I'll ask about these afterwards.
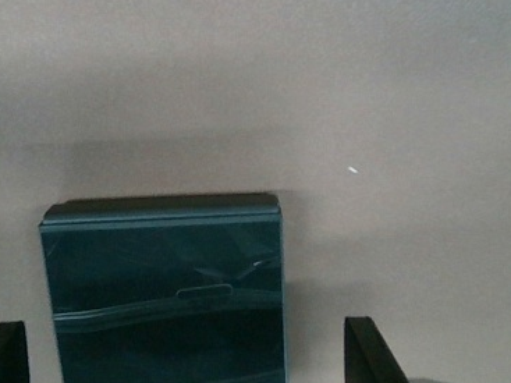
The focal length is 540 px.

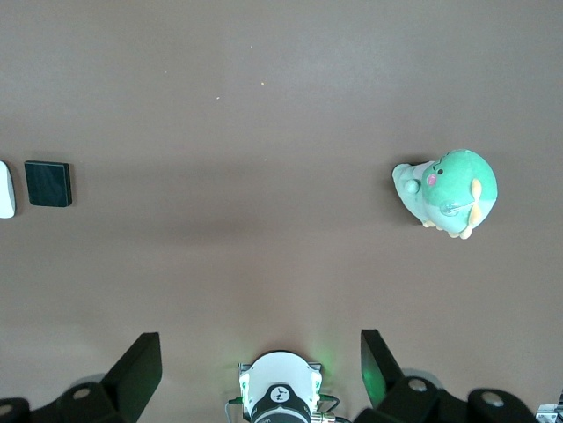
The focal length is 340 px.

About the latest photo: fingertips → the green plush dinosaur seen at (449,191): 42 centimetres
